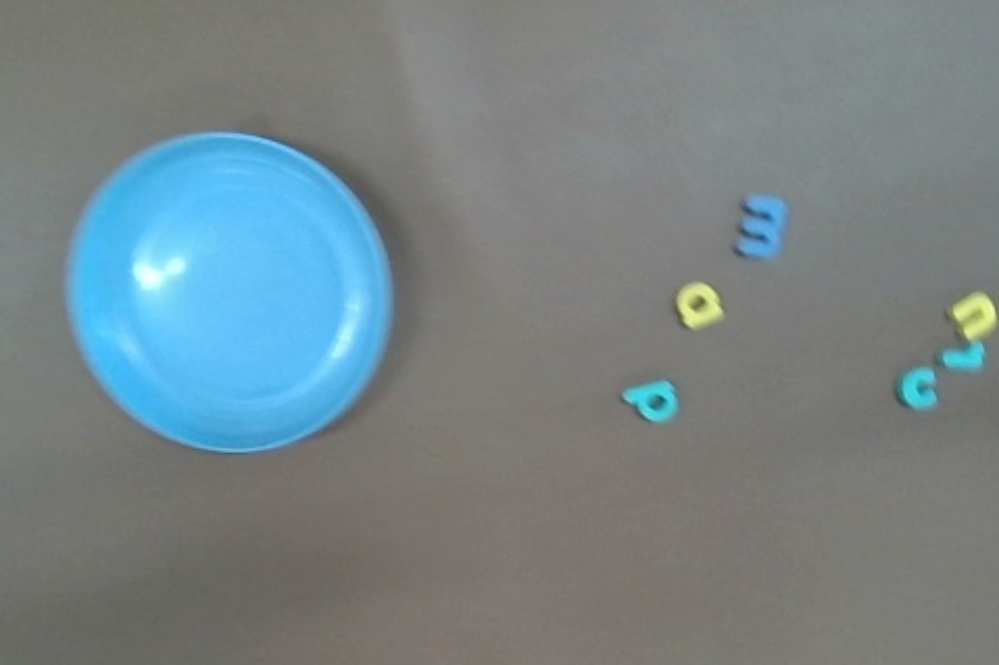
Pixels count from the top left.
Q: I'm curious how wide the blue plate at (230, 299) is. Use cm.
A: Approx. 20 cm
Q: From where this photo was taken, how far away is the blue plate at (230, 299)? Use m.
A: Approx. 0.52 m
